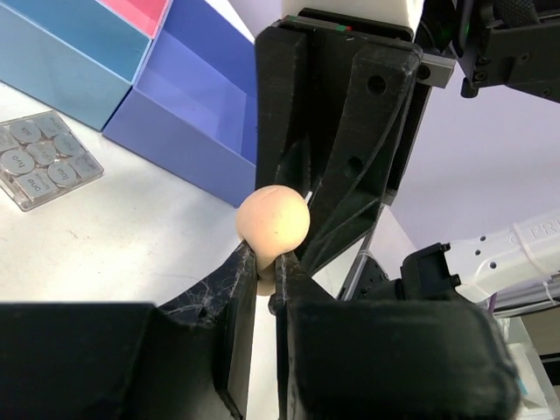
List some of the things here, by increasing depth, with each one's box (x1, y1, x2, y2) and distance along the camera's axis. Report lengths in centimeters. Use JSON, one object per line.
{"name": "light blue box", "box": [0, 0, 150, 130], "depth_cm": 25.9}
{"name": "clear plastic pill organizer", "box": [0, 111, 103, 211], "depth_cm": 26.3}
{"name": "purple box", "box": [103, 0, 257, 206], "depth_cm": 42.2}

